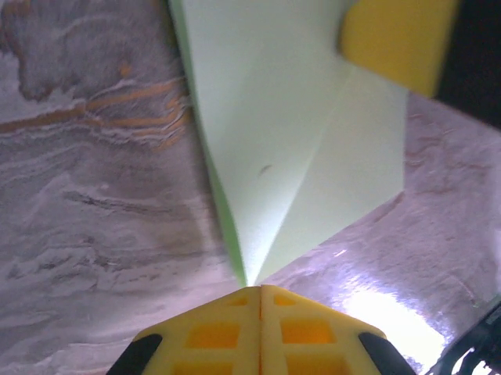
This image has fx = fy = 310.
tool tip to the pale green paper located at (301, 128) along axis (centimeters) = 4
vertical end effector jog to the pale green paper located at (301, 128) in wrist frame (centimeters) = 4 up
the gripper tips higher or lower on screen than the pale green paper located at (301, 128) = lower
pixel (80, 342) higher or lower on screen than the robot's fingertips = lower
